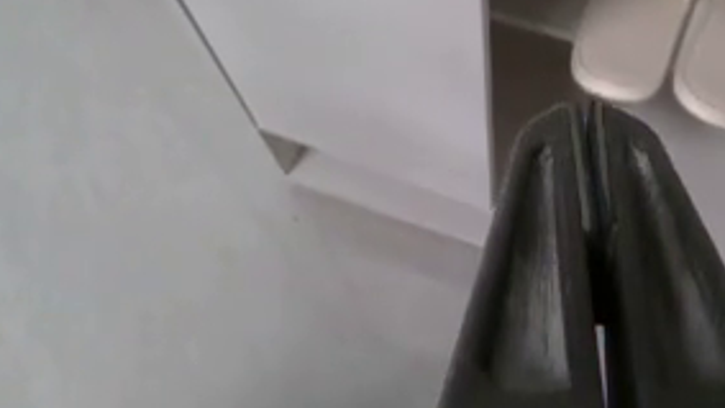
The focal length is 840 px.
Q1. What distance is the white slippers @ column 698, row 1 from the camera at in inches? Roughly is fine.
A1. Roughly 26 inches

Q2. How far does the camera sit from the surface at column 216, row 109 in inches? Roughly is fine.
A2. Roughly 46 inches

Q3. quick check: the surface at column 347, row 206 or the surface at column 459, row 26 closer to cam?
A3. The surface at column 459, row 26

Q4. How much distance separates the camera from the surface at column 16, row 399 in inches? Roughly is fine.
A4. Roughly 43 inches

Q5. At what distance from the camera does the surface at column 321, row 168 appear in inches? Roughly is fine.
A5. Roughly 42 inches

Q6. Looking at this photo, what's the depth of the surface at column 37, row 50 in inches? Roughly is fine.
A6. Roughly 49 inches

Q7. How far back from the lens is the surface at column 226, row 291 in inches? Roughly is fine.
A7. Roughly 42 inches

